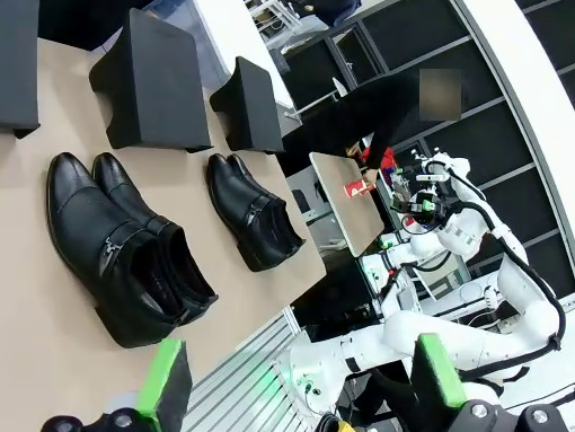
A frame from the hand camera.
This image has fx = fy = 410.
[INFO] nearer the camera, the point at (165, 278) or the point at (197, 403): point at (165, 278)
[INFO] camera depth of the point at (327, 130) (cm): 249.4
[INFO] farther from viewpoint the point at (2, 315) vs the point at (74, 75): point at (74, 75)
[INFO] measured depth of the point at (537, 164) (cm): 400.1
